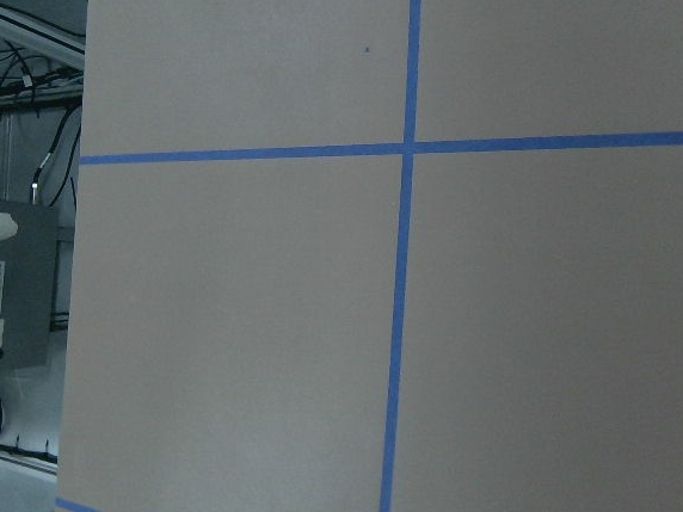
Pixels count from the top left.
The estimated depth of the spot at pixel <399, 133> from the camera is 18.9 in.
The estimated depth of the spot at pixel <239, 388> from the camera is 21.4 in.
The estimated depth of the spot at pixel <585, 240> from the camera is 16.5 in.
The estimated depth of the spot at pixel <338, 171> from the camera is 19.9 in.
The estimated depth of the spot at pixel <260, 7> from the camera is 21.3 in.
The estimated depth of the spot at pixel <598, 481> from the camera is 16.2 in.
